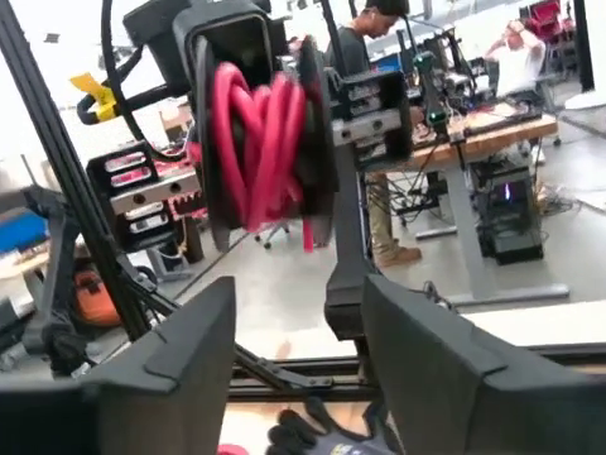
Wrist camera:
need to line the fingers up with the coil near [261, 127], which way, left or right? Left, as far as I can tell.
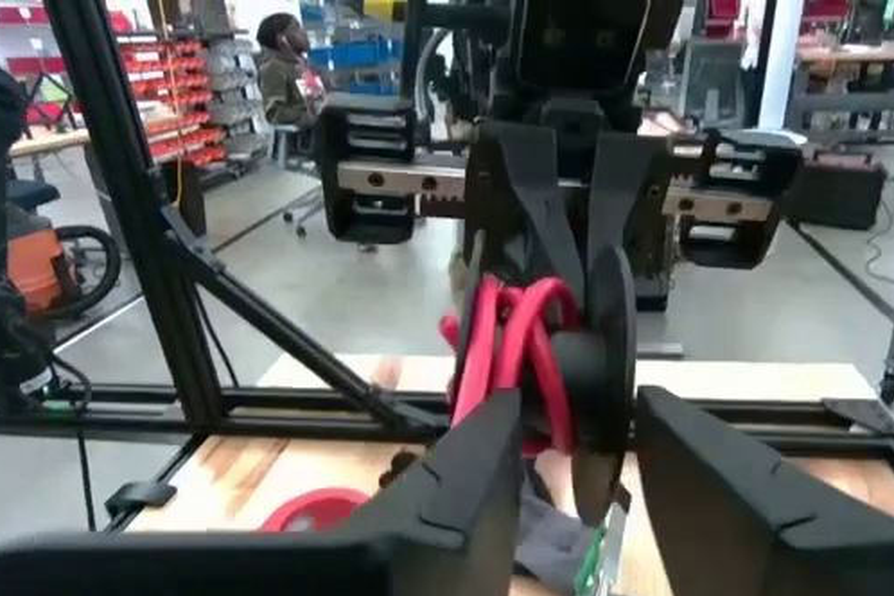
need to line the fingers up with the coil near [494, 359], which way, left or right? Left, as far as I can tell.
